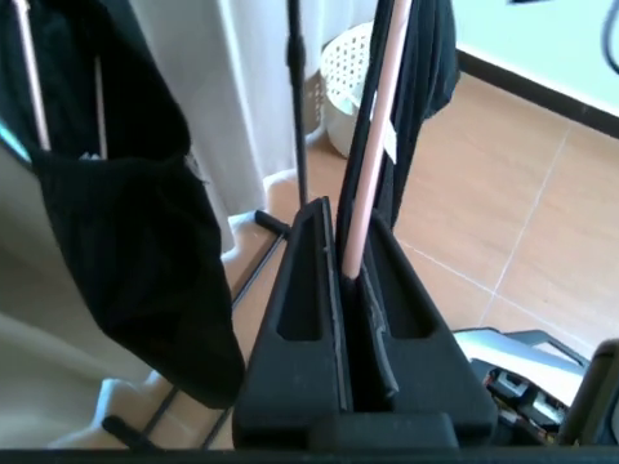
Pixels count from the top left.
**Question:** What's the z-distance of point column 534, row 342 from the camera in meters?
**Answer:** About 1.056 meters

**Question:** How much more distant from the viewpoint is point column 510, row 233 than point column 16, row 418 in meters?
**Answer:** About 0.545 meters

**Question:** Measure the straight-line distance from point column 564, row 48 to point column 498, row 348. Use meters.
**Answer:** About 1.123 meters

**Question:** Work out whether point column 168, row 38 or point column 498, row 348 is the more distant one.
**Answer:** Point column 498, row 348

